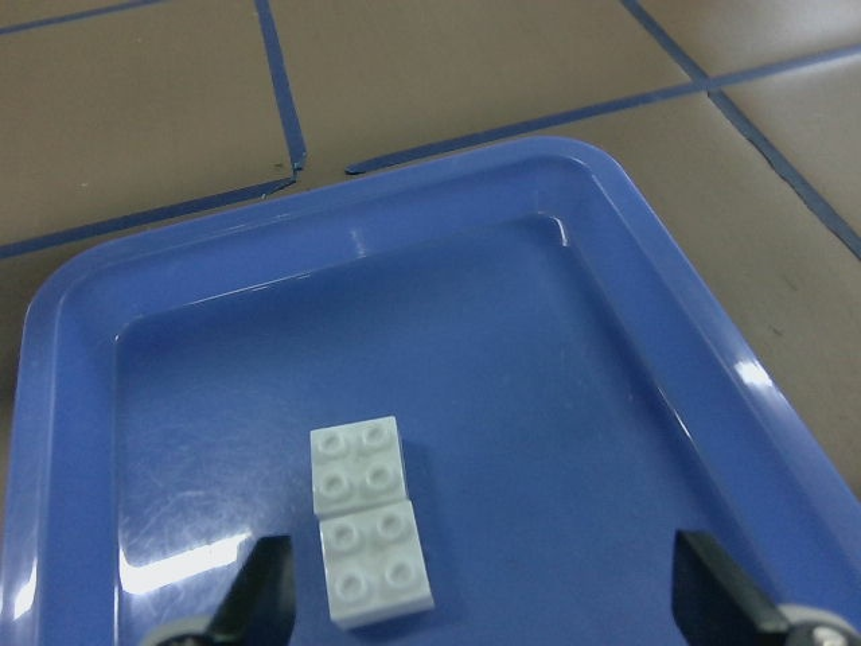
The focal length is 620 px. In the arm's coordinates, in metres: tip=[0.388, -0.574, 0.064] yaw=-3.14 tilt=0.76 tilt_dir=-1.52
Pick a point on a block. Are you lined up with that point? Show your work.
Block: pixel (371, 548)
Spot straight below the gripper: (480, 612)
Gap right in the picture: about -0.035 m
Gap up in the picture: about 0.016 m
Picture right, in the arm's axes = (cos(yaw), sin(yaw)) = (cos(-3.14), sin(-3.14)) = (-1.000, -0.002)
Picture up, in the arm's axes = (-sin(yaw), cos(yaw)) = (0.002, -1.000)
Move = gap right * picture right + gap up * picture up = -0.035 * (-1.000, -0.002) + 0.016 * (0.002, -1.000) = (0.035, -0.016) m
Goal = tip + move = (0.388, -0.574) + (0.035, -0.016) = (0.423, -0.590) m
Distance to move = sqrt(0.035^2 + (-0.016)^2) = 0.038 m
Lined up (within 0.02 m)? 0.038 >= 0.02, so no
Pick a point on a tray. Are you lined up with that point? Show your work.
Tray: pixel (498, 296)
Spot straight below the gripper: (480, 612)
Gap right in the picture: about 0.015 m
Gap up in the picture: about 0.132 m
Picture right, in the arm's axes = (cos(yaw), sin(yaw)) = (cos(-3.14), sin(-3.14)) = (-1.000, -0.002)
Picture up, in the arm's axes = (-sin(yaw), cos(yaw)) = (0.002, -1.000)
Move = gap right * picture right + gap up * picture up = 0.015 * (-1.000, -0.002) + 0.132 * (0.002, -1.000) = (-0.015, -0.132) m
Goal = tip + move = (0.388, -0.574) + (-0.015, -0.132) = (0.373, -0.706) m
Distance to move = sqrt((-0.015)^2 + (-0.132)^2) = 0.133 m
Lined up (within 0.02 m)? 0.133 >= 0.02, so no
